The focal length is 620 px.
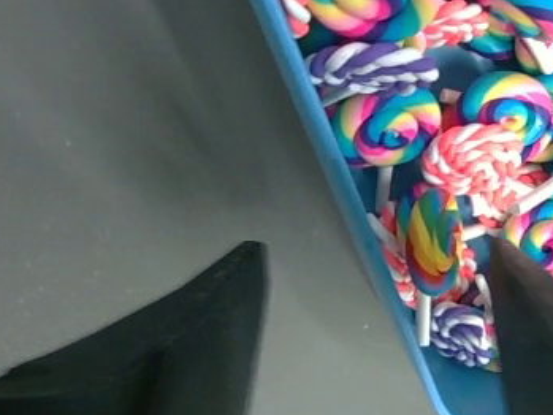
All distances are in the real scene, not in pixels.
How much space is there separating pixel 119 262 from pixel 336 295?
6.1cm

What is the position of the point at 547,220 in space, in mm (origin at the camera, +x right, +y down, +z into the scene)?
(75, 4, 162)

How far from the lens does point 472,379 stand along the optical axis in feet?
0.579

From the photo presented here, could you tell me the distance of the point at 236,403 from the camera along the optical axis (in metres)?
0.124

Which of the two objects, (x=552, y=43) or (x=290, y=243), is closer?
(x=552, y=43)

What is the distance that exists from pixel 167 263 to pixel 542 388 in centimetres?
10.4

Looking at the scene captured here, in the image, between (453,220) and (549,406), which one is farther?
(453,220)

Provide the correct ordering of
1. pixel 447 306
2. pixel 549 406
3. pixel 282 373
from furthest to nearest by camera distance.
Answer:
1. pixel 282 373
2. pixel 447 306
3. pixel 549 406

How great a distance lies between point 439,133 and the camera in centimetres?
15.0

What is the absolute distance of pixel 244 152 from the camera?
0.527ft

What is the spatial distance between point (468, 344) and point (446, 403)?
21mm

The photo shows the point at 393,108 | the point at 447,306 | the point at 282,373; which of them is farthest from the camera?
the point at 282,373

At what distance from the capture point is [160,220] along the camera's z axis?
0.165 meters

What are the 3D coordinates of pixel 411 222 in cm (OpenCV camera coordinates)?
(3.3, 0.4, 14.8)

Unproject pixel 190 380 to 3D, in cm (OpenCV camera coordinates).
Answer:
(-1.2, 2.6, 9.6)

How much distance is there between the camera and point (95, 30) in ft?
0.470

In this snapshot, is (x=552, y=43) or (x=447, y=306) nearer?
(x=552, y=43)

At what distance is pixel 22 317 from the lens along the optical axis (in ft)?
0.558

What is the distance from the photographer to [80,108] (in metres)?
0.150

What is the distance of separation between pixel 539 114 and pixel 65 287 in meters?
0.127

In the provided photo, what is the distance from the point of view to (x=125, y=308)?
0.173 meters

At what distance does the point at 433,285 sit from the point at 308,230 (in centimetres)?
4.0

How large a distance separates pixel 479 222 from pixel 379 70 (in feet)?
0.236
